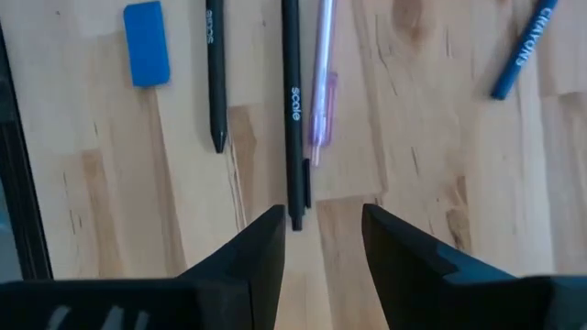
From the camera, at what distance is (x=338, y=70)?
173mm

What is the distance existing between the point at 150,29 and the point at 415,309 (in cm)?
19.5

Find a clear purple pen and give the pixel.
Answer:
(320, 92)

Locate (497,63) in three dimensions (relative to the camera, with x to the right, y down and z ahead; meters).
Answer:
(0.112, -0.057, 0.166)

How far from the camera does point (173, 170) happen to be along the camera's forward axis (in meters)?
0.185

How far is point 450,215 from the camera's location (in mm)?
174

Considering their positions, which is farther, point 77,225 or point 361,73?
point 77,225

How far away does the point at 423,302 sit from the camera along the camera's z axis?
0.065 meters

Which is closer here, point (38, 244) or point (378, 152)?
point (378, 152)

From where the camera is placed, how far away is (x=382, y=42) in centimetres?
17.0

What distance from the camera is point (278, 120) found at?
17.8cm

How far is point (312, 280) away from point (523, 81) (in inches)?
6.60

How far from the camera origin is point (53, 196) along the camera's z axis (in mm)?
193

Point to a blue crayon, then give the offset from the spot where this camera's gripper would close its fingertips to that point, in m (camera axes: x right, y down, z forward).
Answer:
(524, 48), offset (0.113, -0.083, 0.053)

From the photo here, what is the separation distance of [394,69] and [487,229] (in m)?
0.108

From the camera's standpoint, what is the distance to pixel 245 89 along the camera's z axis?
17.8 centimetres

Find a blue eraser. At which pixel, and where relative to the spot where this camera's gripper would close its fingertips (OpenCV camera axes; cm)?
[146,55], offset (-10.2, -8.4, 6.8)

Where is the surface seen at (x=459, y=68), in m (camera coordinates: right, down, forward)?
(0.091, -0.055, 0.168)

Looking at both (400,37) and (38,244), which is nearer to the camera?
(400,37)

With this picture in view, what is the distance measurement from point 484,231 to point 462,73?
9.2cm
